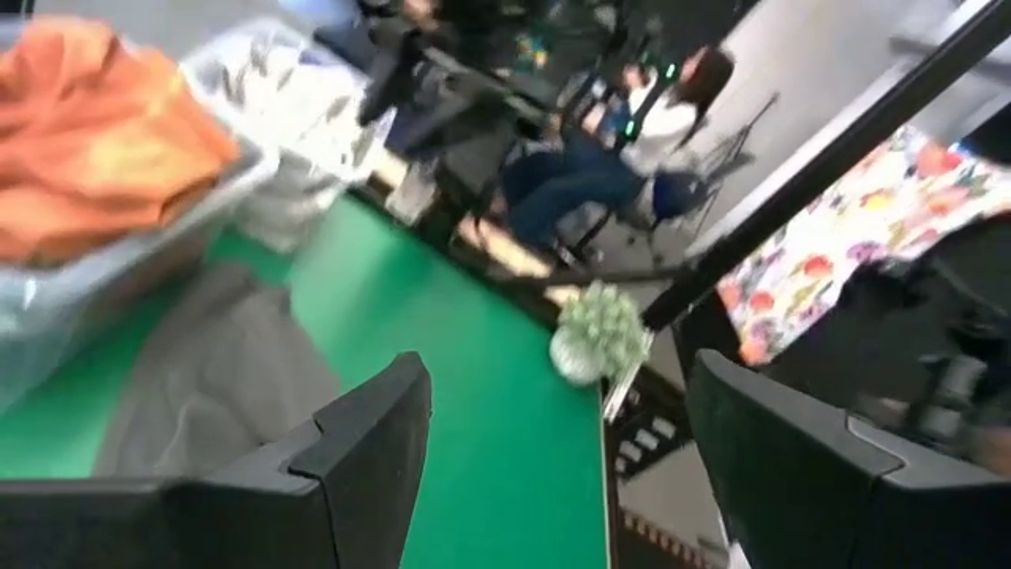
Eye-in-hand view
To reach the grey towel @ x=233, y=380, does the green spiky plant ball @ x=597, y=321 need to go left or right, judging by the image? left
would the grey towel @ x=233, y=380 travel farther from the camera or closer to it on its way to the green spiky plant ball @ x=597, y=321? farther
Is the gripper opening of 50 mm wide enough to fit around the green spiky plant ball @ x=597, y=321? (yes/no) no
